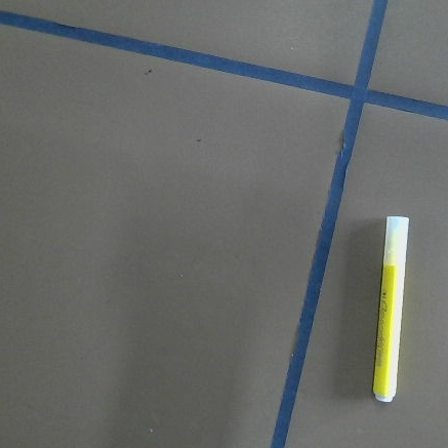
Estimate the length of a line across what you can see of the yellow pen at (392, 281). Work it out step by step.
True span ≈ 13.4 cm
Opposite edges: (383, 401), (397, 216)
Apparent span = √((397 - 383)² + (401 - 216)²) = 186 px
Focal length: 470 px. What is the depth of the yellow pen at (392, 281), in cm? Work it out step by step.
Distance from the camera = focal length × true span / apparent span = 470 × 13.4 / 186 = 33.9 cm
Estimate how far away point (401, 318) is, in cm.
35.3
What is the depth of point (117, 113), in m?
0.363
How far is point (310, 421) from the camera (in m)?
0.353
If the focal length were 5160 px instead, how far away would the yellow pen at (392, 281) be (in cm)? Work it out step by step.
Distance from the camera = focal length × true span / apparent span = 5160 × 13.4 / 186 = 371.7 cm
